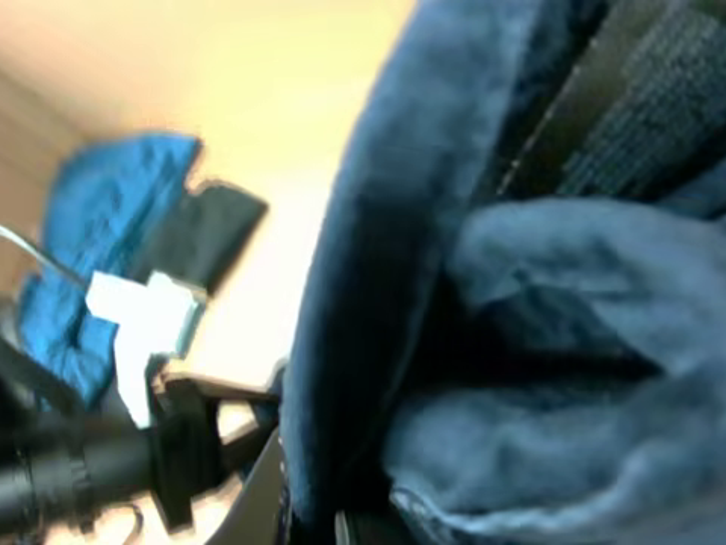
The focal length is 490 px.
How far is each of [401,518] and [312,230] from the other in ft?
1.161

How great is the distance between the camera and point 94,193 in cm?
61.5

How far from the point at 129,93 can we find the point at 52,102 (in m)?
0.198

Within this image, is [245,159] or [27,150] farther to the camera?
[27,150]

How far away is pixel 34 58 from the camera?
613 mm

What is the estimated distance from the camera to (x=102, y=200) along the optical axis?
0.596m

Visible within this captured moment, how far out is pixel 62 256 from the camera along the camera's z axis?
0.582 m

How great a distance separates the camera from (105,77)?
61.1cm

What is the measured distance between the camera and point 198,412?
0.259 metres

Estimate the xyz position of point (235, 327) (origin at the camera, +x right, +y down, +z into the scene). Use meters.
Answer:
(-0.108, 0.046, 0.405)

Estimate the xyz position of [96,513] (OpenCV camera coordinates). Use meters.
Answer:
(-0.136, 0.123, 0.238)

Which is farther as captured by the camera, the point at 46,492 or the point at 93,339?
the point at 93,339

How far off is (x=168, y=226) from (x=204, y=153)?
113 millimetres

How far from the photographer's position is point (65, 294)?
50.9 cm

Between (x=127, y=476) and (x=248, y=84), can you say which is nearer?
(x=127, y=476)

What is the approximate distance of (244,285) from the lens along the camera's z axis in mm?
422

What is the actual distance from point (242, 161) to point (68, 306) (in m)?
0.239
